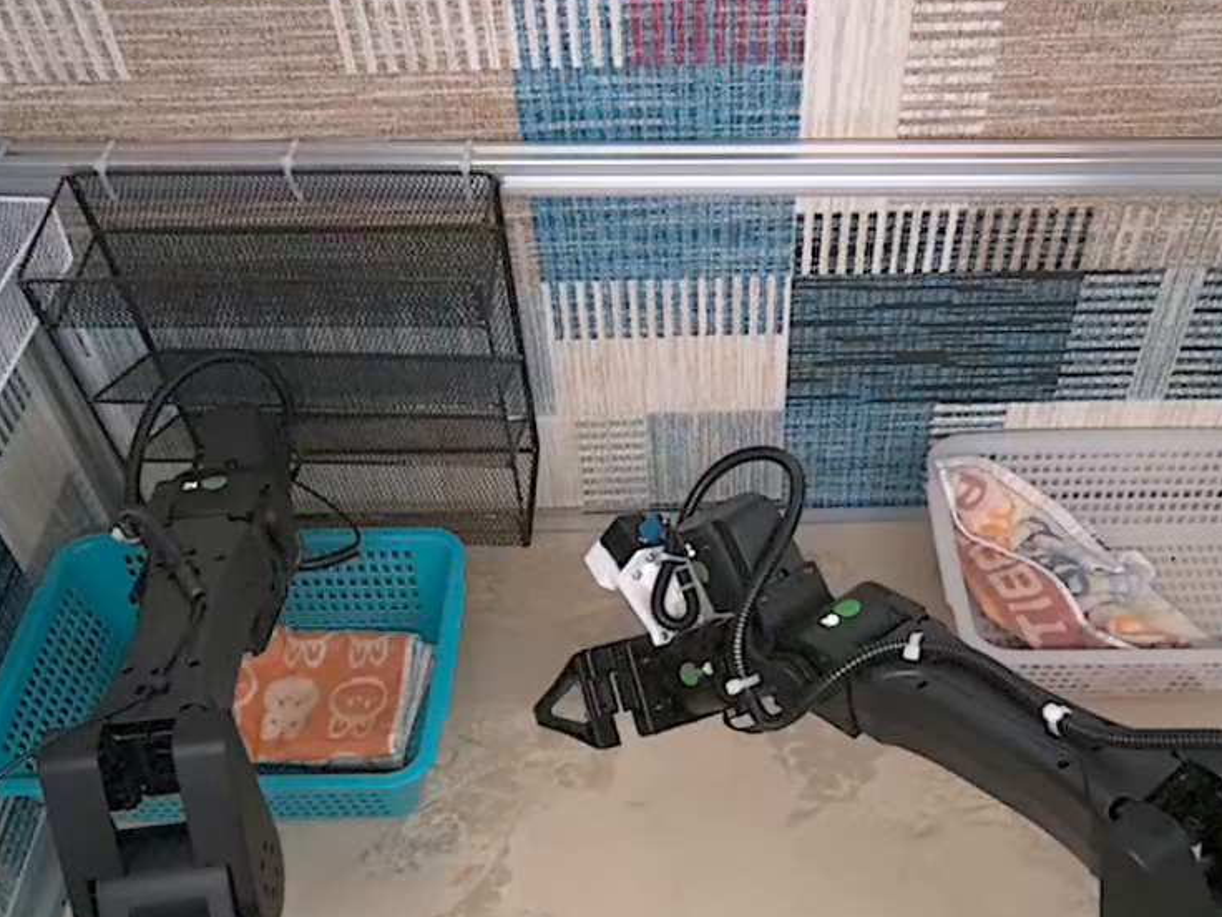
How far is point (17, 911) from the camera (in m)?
1.028
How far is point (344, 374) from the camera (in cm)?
113.4
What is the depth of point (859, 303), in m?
1.091
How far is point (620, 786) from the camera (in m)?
1.033
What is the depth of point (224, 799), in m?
0.621
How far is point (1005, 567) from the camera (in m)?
1.121
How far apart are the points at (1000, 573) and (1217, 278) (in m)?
0.310
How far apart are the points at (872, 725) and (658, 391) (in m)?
0.550
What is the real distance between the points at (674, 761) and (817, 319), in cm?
40.6
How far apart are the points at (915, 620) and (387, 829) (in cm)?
51.1
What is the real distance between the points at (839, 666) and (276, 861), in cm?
32.5
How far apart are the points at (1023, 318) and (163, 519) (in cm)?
73.0
